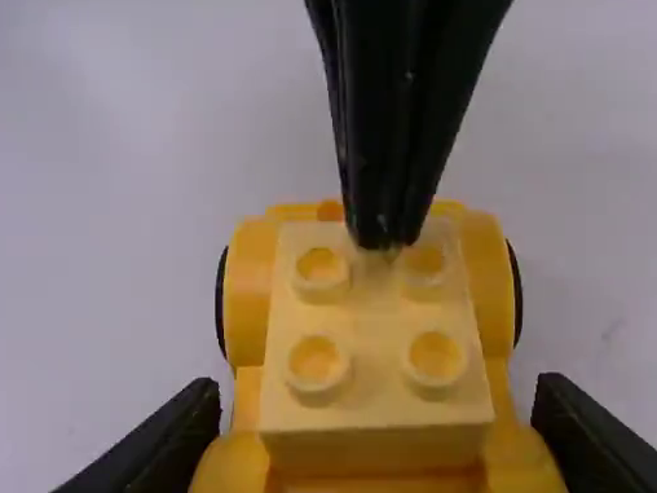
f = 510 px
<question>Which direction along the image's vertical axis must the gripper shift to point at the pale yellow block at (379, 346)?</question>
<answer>up</answer>
